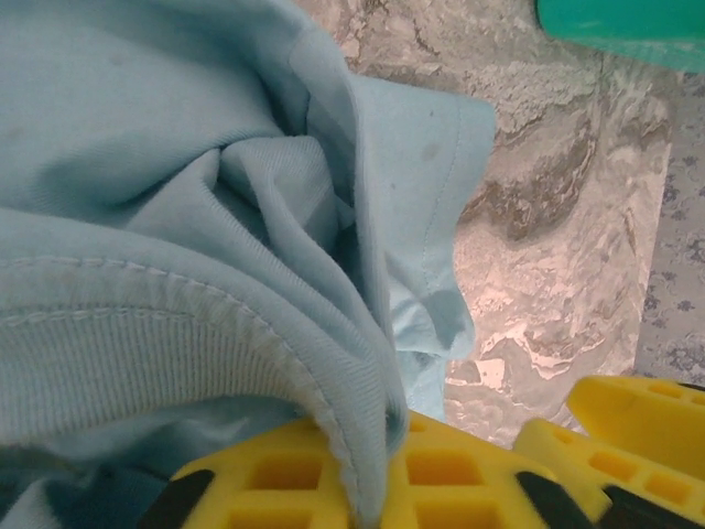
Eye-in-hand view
**Scanning the photo from its left edge to its right, does the centre come before or after the cloth at [155, 142]?**
after

**Sorting detections by x ascending, would the teal basket at [662, 32] come after or before an object sitting exactly at the image centre?**
after

